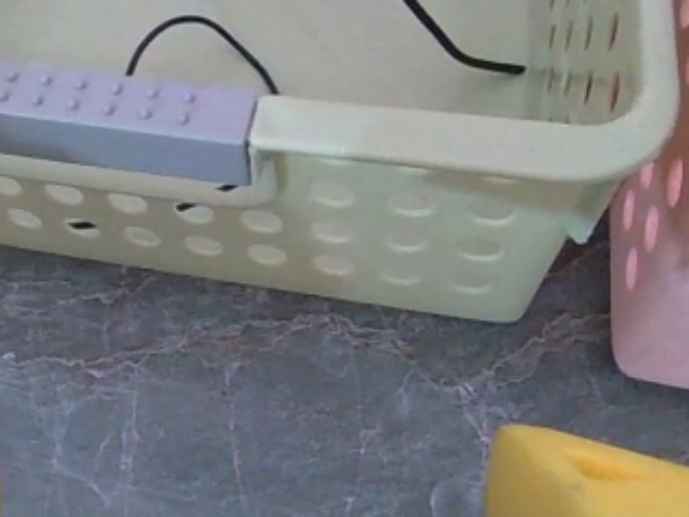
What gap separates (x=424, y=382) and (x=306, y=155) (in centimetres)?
8.4

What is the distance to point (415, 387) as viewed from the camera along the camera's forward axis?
20.1 centimetres

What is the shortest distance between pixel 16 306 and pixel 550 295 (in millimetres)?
130

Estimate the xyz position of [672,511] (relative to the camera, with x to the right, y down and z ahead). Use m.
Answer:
(0.027, 0.021, 0.079)

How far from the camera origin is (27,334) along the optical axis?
20.4cm

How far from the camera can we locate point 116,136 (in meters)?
0.134

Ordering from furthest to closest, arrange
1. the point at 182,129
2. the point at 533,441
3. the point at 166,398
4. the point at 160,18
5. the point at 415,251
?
the point at 160,18
the point at 166,398
the point at 415,251
the point at 182,129
the point at 533,441

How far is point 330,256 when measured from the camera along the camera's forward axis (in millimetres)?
186

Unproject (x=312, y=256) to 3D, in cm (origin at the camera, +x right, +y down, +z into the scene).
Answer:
(-0.7, -0.1, 18.7)

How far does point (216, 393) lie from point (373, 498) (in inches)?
1.62

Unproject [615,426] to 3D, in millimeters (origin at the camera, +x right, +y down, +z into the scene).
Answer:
(58, 35, 198)

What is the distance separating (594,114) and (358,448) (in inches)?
3.39

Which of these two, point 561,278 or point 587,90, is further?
point 561,278

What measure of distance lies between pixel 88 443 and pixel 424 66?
13.6cm

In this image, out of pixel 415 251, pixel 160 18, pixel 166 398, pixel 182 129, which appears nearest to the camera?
pixel 182 129

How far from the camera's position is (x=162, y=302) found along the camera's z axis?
8.24 inches

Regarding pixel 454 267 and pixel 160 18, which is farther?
pixel 160 18

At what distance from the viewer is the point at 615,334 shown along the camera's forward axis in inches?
7.66

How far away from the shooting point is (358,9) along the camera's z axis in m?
0.255

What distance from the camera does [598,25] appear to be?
17.7 cm

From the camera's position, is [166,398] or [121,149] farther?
[166,398]

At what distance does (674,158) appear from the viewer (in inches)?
6.24
